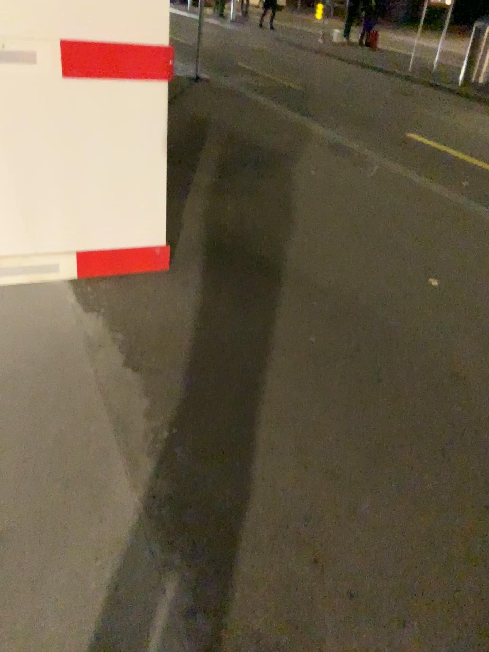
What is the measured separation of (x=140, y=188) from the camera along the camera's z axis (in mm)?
2771

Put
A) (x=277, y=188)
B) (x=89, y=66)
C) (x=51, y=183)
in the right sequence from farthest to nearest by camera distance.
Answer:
(x=277, y=188)
(x=51, y=183)
(x=89, y=66)

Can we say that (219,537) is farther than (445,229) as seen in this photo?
No

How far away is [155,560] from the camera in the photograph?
1.47 meters

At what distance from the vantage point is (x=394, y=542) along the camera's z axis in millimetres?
1627

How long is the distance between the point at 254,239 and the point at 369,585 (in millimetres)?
2372

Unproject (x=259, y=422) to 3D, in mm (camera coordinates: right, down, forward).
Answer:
(61, 389, 2016)

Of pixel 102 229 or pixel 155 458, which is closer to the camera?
pixel 155 458

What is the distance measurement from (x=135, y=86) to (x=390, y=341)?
1.69 m

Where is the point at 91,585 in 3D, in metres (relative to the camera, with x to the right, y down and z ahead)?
(-0.39, 0.69, 1.40)

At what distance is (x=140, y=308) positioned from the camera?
2551 mm

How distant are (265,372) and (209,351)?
262 mm

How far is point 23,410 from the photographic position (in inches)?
75.7

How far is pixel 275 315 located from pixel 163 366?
2.29 feet

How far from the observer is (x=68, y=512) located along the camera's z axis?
1.57 metres

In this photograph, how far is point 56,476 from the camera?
168 cm

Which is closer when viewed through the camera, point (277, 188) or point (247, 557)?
point (247, 557)

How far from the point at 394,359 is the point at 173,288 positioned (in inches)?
45.3

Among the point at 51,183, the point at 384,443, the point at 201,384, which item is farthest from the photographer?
the point at 51,183

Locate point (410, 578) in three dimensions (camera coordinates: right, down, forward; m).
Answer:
(0.48, 0.74, 1.54)

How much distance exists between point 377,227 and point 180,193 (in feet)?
5.05

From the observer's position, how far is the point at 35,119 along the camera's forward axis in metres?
2.38

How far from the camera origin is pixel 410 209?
449 centimetres
